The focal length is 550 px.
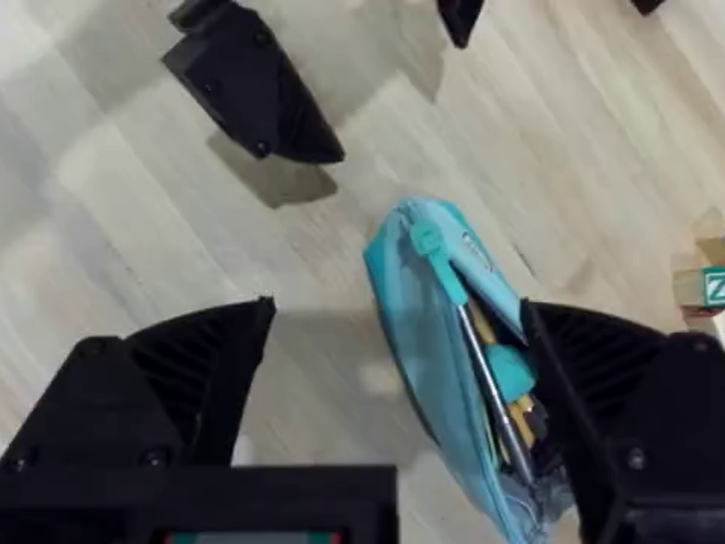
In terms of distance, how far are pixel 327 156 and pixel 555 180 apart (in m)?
0.22

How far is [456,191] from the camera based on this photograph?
1.342ft

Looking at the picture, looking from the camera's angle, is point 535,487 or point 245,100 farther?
point 535,487

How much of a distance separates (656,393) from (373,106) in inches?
12.68

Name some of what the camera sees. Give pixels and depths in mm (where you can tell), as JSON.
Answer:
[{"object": "teal bag", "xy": [422, 327], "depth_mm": 348}, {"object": "slim silver pen", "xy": [476, 346]}]

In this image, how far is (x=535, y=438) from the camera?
0.39 m

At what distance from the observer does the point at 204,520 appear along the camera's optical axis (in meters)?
0.10

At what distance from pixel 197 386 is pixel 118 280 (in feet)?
0.83

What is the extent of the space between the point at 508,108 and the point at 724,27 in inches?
8.93

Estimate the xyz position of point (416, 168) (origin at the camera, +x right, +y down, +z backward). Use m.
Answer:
(0.040, -0.076, -0.404)

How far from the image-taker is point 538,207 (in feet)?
1.38

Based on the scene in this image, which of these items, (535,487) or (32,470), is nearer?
(32,470)

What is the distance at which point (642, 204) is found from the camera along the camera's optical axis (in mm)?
438

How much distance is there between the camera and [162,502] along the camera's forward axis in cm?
10.1

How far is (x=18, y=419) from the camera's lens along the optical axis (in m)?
0.35

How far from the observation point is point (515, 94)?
0.42 metres

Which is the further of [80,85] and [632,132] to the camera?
[632,132]

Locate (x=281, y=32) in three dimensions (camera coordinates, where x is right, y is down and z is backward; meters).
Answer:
(-0.057, -0.170, -0.392)
